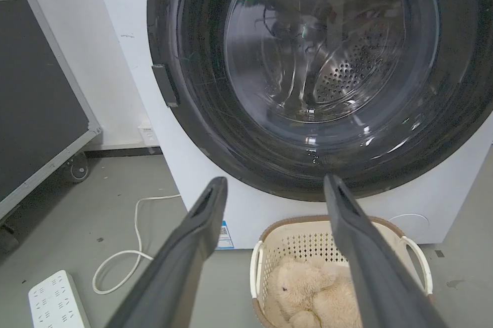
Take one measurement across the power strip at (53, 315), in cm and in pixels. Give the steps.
Real size ~ 11.3 cm
Edges: (33, 323), (81, 306)
Size in the image = sqrt((81 - 33)**2 + (323 - 306)**2) = 51 px
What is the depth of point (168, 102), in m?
0.35
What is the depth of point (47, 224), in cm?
82.1
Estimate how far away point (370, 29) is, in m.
0.35
